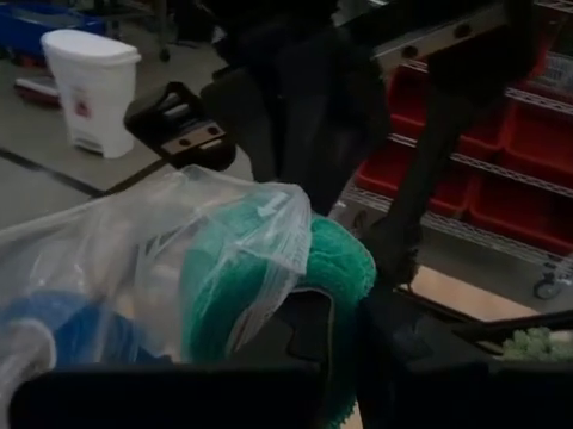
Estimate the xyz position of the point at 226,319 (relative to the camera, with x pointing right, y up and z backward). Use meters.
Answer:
(-0.014, -0.025, -0.091)

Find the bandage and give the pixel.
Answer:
(273, 297)

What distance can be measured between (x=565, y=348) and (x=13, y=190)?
2.411 m

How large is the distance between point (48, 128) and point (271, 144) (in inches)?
120.04

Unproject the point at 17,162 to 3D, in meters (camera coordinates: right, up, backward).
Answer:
(-1.560, 0.301, -2.276)

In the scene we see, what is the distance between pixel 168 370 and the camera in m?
0.035

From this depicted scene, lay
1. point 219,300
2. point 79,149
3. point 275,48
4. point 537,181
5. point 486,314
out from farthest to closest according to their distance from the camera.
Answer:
point 79,149
point 537,181
point 486,314
point 275,48
point 219,300

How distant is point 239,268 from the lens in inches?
3.48

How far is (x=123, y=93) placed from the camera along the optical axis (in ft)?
7.096

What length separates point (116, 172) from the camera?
7.806 ft

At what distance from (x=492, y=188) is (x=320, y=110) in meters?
2.169

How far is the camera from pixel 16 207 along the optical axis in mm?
1950

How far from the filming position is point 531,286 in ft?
6.779

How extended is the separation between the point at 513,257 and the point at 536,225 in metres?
0.466

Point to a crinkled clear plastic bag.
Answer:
(118, 257)

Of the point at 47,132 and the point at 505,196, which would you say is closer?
the point at 505,196

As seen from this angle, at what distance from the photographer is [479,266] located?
7.015 feet

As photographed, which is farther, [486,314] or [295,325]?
[486,314]

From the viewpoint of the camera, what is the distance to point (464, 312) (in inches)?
27.40
